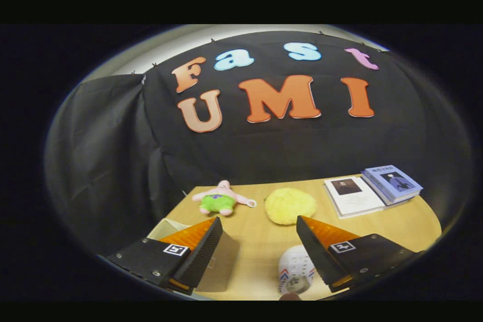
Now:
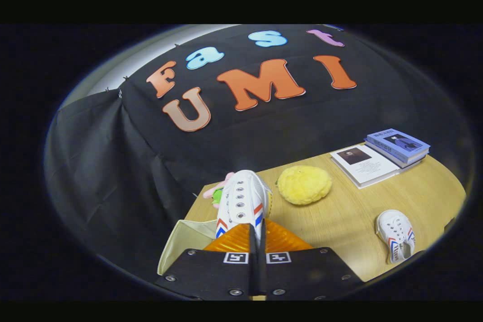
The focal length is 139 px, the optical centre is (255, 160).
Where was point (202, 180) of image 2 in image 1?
[195, 180]
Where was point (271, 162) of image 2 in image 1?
[267, 177]
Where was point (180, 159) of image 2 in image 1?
[179, 155]
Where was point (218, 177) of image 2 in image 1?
[212, 181]
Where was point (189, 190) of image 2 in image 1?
[179, 187]
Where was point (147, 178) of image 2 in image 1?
[144, 164]
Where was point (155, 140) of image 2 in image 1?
[159, 130]
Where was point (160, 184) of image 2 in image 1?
[155, 174]
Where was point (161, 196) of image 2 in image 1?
[153, 185]
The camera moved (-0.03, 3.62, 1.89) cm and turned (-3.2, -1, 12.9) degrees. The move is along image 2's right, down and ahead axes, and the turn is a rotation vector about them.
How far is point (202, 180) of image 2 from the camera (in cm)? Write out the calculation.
Match in image 1: (195, 180)
Lens distortion: small
With the camera's turn undone = (195, 180) rotated by (3.2, 1, -12.9) degrees = (203, 184)
Parallax in y = 184 − 180 = 4 px, too small to triangulate
Estimated depth ≈ 83.6 cm
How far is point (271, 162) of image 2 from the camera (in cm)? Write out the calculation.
Match in image 1: (267, 177)
Lens distortion: small
With the camera's turn undone = (267, 177) rotated by (3.2, 1, -12.9) degrees = (272, 166)
Parallax in y = 166 − 162 = 4 px, too small to triangulate
Estimated depth ≈ 75.2 cm
